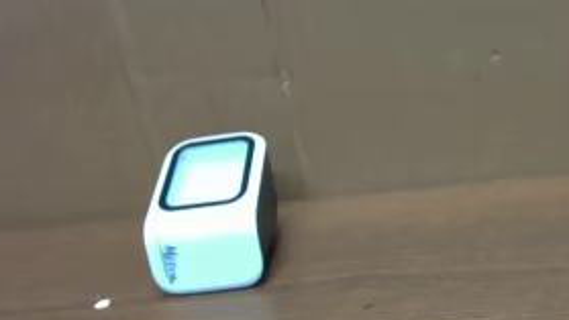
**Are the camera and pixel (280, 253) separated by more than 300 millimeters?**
yes

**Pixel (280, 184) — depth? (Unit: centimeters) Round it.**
roughly 67 centimeters

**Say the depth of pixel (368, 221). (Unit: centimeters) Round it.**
roughly 59 centimeters

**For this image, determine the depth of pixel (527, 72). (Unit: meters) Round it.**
roughly 0.57 meters

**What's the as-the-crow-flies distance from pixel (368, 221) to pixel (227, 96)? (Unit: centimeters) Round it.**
roughly 18 centimeters

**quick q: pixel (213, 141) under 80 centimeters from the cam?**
yes

